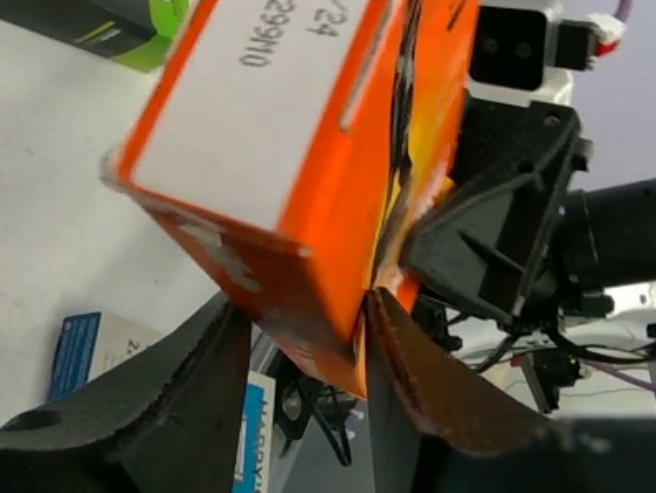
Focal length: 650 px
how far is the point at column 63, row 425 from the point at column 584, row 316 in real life 40.2 centimetres
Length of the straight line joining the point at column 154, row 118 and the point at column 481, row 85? 27.3 centimetres
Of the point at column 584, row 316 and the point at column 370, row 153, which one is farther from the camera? the point at column 584, row 316
